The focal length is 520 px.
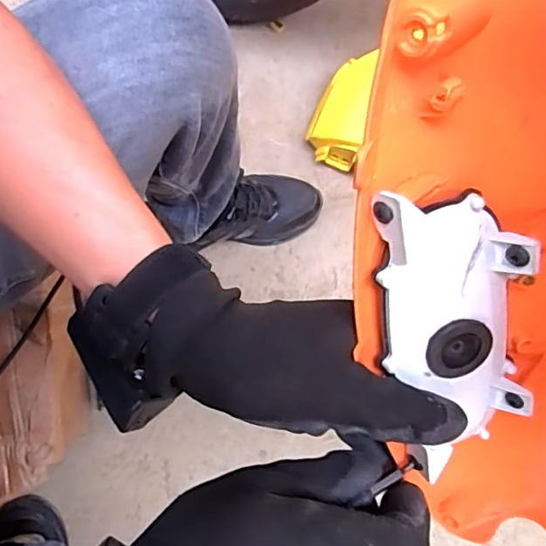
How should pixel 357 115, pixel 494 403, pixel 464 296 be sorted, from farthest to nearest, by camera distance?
1. pixel 357 115
2. pixel 494 403
3. pixel 464 296

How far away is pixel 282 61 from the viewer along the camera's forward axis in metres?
0.857

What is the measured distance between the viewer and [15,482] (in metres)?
0.481

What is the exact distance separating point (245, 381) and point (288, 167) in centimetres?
63.8

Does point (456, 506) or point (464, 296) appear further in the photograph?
point (456, 506)

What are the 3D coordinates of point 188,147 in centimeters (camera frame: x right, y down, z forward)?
(-5.7, -8.1, 34.2)

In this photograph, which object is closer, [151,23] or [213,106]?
[151,23]

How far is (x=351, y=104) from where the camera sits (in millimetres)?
781

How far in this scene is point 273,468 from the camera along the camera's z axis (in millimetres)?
255

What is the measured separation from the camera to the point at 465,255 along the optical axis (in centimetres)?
21.6

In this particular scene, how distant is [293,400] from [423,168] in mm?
104

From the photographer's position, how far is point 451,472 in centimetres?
30.7

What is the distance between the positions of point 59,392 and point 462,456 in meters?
0.390

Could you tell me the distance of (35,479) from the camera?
0.488 meters

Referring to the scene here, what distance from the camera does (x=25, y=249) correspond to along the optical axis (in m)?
0.348

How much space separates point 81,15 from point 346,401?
0.244 metres

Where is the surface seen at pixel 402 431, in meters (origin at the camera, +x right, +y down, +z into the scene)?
(0.052, 0.067, 0.222)

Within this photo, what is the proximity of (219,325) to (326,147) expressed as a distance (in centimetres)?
61.2

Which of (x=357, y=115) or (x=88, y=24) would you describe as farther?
(x=357, y=115)

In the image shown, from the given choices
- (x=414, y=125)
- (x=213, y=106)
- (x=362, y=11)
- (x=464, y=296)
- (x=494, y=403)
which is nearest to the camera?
(x=414, y=125)

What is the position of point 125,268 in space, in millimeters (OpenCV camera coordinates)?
(-69, -2, 234)

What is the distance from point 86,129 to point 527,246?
19.9cm

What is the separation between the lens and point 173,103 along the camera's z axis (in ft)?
0.975
